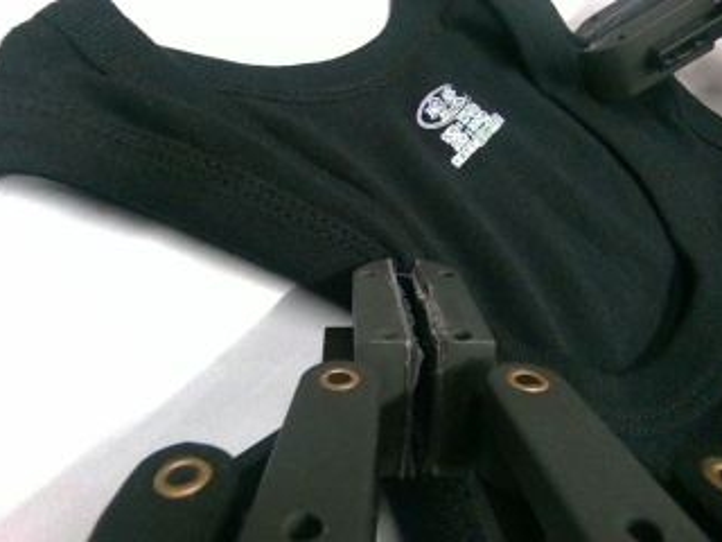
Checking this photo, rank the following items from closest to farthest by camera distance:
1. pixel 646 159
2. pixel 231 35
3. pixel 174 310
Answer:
pixel 174 310
pixel 231 35
pixel 646 159

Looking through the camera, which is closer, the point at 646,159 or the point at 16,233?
the point at 16,233

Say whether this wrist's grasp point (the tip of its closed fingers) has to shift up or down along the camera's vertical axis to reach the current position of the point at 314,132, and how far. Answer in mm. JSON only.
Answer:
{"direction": "up", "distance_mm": 41}

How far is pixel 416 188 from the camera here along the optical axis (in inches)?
4.80

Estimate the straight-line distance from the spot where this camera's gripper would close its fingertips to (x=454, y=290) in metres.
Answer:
0.024

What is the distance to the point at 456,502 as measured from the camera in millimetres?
81

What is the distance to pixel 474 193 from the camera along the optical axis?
0.434 ft

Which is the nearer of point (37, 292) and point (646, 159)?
point (37, 292)

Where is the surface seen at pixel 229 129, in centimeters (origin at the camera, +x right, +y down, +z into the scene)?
(-2.6, -2.8, 9.6)

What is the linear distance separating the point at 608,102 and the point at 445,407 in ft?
0.513

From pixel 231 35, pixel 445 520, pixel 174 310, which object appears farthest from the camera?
pixel 231 35

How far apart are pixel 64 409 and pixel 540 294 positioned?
0.333ft

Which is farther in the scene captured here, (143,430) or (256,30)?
(256,30)

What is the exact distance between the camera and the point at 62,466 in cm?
8.4

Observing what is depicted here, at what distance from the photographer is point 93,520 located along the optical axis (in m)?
0.082

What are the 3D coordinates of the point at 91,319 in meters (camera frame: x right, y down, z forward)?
(-0.053, 0.010, 0.096)

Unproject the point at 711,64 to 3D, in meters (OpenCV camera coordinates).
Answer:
(0.171, -0.101, 0.237)

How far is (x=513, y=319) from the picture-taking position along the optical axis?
4.32 inches

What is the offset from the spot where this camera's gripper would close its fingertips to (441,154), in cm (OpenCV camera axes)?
(1.3, -4.0, 2.2)

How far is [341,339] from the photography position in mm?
86

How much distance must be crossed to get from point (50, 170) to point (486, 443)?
87mm

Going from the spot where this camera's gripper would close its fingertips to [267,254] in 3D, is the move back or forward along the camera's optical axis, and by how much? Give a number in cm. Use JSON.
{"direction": "back", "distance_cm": 2.3}

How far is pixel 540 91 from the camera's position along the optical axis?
0.177 metres

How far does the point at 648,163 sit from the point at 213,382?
16.6cm

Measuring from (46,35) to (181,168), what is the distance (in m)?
0.039

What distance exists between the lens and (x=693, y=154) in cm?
18.9
